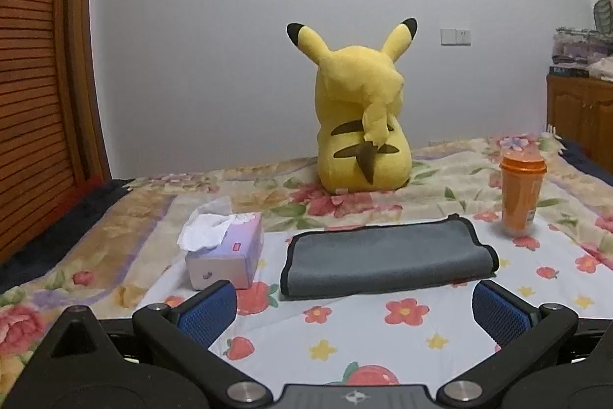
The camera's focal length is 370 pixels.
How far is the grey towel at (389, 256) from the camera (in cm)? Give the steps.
True size: about 30.2 cm
Edges: (282, 269), (489, 245)
Size in pixels = sqrt((489 - 282)^2 + (269 - 245)^2) = 208 px
Distance = focal length * true size / size in pixels = 370 * 30.2 / 208 = 53.7 cm
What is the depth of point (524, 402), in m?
0.053
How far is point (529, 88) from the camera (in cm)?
192.1
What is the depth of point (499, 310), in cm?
11.5
